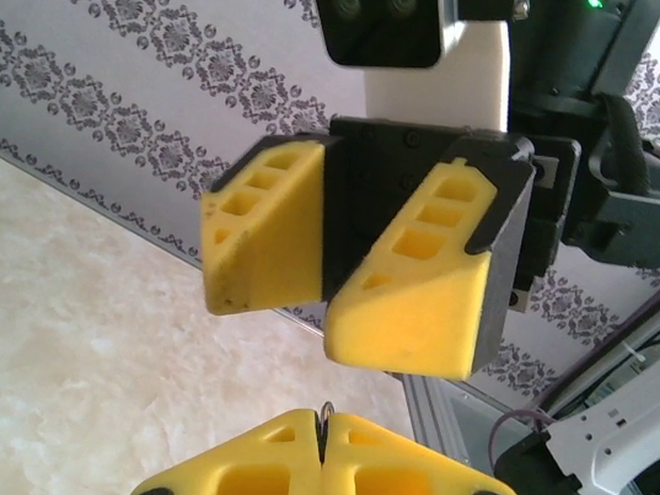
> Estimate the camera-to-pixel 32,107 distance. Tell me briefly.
It's 594 mm away.
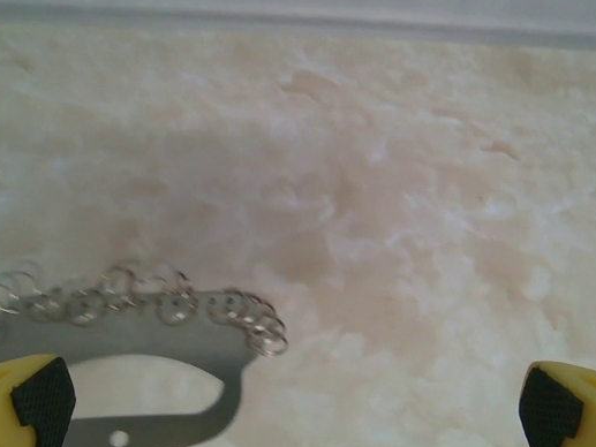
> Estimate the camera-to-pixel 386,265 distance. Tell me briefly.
It's 289 mm away.
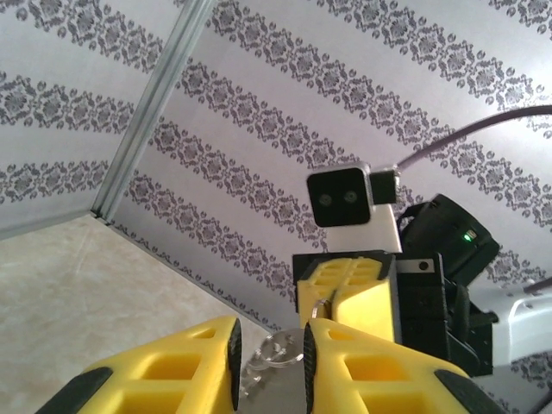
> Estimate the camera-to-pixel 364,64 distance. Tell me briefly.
It's 635 mm away.
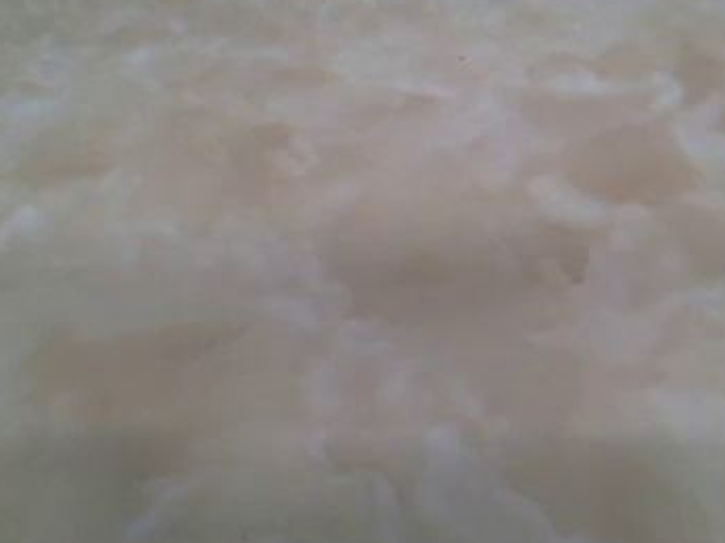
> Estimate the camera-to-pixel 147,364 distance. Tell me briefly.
It's 202 mm away.
